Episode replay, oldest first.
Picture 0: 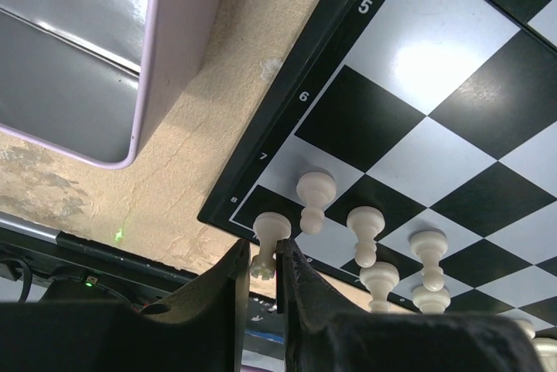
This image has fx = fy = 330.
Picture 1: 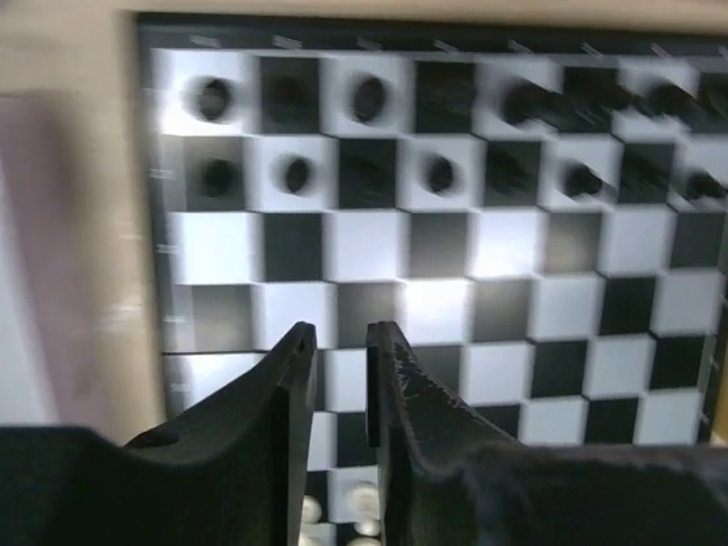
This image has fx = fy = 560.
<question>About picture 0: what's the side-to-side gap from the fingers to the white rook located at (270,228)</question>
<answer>Right by 0.1 cm</answer>
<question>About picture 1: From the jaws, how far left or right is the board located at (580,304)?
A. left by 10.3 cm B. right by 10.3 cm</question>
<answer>B.</answer>
